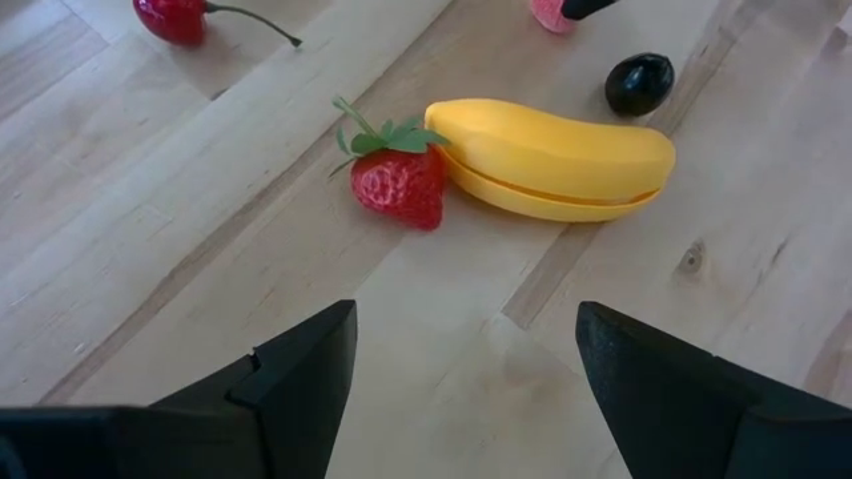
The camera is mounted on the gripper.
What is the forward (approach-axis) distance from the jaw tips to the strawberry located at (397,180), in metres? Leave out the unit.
0.036
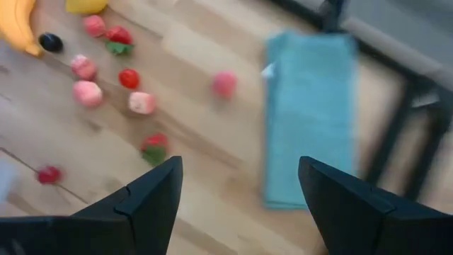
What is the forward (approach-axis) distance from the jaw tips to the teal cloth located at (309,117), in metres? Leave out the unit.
0.192
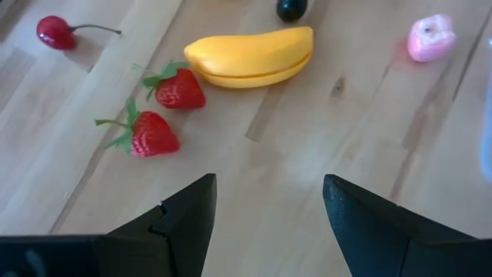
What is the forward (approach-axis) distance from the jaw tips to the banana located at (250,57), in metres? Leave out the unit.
0.077
